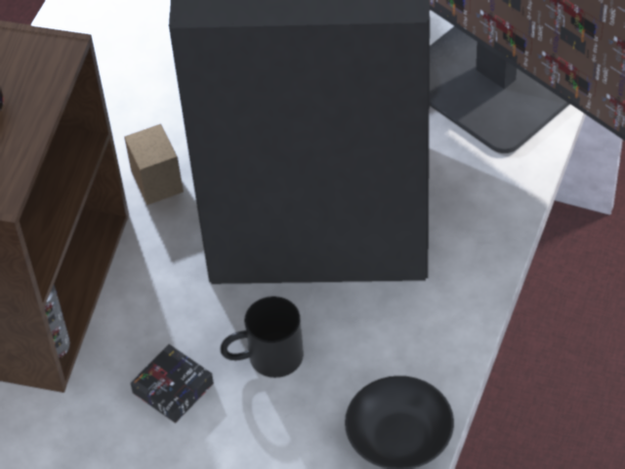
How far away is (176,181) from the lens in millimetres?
2556

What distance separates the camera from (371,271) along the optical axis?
2457mm

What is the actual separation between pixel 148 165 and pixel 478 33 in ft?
1.64

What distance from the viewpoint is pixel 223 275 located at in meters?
2.47

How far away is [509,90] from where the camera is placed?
8.702ft

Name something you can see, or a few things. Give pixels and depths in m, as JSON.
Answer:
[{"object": "mug", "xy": [270, 337], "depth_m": 2.426}, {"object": "bowl", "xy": [399, 422], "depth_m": 2.341}]

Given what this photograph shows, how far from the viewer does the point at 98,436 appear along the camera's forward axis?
235.4cm

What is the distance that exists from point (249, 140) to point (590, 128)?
1047 mm

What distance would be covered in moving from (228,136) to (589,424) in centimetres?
107.1

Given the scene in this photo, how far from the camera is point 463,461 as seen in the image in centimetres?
301.1

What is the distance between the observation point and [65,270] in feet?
8.20

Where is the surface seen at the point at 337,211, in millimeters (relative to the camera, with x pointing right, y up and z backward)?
(32, 29, -2353)

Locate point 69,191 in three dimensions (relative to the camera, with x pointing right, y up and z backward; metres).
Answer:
(-0.308, 0.054, -2.351)

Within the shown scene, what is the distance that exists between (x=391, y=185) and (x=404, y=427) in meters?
0.31

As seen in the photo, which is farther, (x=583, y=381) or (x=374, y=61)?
(x=583, y=381)

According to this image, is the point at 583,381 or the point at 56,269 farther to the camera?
the point at 583,381

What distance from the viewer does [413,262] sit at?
8.006ft

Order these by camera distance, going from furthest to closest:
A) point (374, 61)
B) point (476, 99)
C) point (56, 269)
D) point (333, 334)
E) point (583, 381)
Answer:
1. point (583, 381)
2. point (476, 99)
3. point (333, 334)
4. point (56, 269)
5. point (374, 61)
